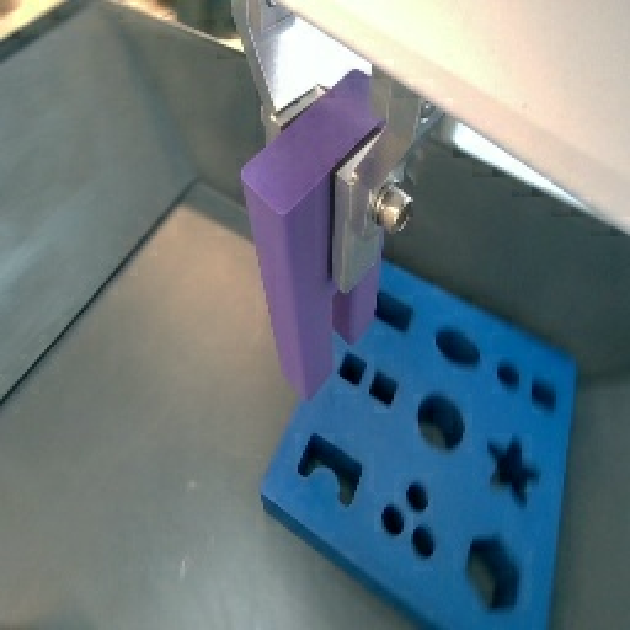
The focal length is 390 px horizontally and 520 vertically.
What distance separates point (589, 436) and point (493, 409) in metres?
0.100

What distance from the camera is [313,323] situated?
16.1cm

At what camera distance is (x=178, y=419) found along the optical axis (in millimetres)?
403

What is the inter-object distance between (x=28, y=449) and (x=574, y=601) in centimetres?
51.2

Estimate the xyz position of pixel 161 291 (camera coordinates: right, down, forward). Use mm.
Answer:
(-182, -22, 475)

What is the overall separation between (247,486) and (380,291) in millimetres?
204

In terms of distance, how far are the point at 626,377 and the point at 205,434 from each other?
16.42 inches

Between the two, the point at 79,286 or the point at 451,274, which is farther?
the point at 79,286

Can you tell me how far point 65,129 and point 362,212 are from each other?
0.475 m

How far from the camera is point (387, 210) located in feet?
0.382

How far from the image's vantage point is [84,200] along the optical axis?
467mm

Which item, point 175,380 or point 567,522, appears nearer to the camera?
point 567,522

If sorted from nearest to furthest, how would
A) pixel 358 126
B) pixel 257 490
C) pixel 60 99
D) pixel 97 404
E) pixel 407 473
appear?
1. pixel 358 126
2. pixel 407 473
3. pixel 257 490
4. pixel 97 404
5. pixel 60 99

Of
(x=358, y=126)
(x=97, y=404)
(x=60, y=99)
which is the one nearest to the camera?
(x=358, y=126)

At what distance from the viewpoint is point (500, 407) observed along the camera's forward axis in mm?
358

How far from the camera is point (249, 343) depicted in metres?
0.444

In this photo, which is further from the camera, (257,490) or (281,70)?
(257,490)

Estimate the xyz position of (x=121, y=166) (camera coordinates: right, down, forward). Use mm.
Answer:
(-242, -145, 496)

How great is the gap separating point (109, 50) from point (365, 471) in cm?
48.6

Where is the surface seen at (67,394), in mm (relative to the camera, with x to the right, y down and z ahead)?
(-261, 65, 414)

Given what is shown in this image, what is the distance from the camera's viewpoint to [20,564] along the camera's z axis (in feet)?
1.126

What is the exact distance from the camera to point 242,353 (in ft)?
1.440

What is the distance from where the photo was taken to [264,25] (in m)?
0.118
